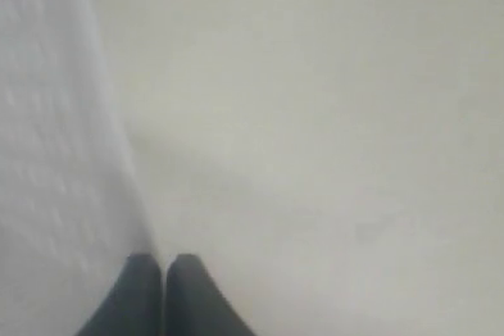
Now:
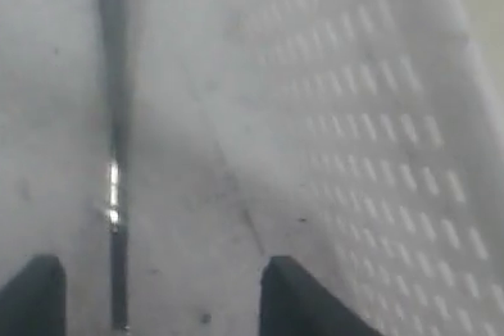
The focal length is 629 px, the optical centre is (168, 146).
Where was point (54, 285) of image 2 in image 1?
on the gripper
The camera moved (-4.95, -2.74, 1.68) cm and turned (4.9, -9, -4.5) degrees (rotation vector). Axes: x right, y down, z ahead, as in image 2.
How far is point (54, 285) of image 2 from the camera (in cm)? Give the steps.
Match in image 1: it moves with the camera, so can't triangulate
Estimated depth ≈ 10.5 cm
